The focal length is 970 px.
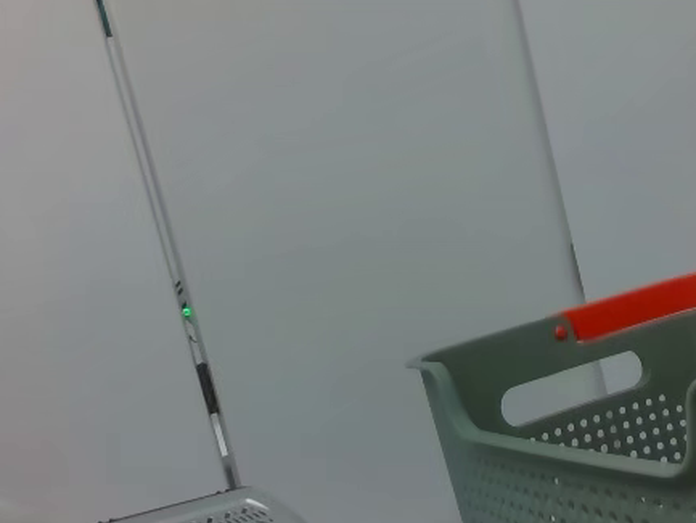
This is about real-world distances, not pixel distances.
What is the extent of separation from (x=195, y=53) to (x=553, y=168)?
33.2 cm

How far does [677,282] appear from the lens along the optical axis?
2.181 ft

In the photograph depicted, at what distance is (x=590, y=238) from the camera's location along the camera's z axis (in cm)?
86.3

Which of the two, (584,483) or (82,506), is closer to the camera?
(584,483)

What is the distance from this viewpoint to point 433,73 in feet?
2.83

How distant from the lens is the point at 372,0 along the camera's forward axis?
2.788ft

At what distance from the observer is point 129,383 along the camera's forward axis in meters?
0.79

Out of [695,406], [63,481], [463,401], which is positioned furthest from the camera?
[63,481]

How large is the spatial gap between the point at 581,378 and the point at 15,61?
557 millimetres

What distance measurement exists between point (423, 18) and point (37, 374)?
17.30 inches

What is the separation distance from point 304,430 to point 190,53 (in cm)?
32.5

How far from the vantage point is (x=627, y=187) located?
31.58 inches

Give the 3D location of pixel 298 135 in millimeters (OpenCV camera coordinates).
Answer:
(-42, -106, 831)

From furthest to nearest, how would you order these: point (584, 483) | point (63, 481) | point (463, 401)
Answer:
1. point (63, 481)
2. point (463, 401)
3. point (584, 483)

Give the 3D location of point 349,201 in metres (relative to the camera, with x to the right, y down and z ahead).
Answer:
(0.001, -0.051, 0.840)

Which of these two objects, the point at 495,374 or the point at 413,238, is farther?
the point at 413,238

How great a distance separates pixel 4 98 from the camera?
77.6cm

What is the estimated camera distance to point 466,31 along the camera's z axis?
87.1cm

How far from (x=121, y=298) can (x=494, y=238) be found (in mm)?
328

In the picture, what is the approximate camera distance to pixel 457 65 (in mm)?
868

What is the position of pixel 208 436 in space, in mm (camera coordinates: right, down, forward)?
(-115, 145, 804)

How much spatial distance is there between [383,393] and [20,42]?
0.41m

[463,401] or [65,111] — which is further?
[65,111]
